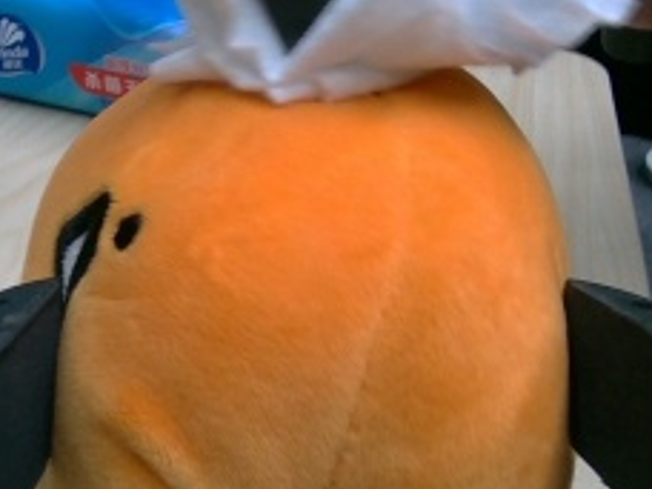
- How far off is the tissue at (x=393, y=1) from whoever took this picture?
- 9.3 centimetres
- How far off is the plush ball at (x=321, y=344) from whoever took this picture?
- 6.9 centimetres
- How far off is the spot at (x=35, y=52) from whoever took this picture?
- 26.6 centimetres
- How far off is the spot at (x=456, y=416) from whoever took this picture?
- 7.2 centimetres
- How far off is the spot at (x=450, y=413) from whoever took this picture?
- 7.2 centimetres
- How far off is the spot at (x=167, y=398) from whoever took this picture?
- 6.9 centimetres
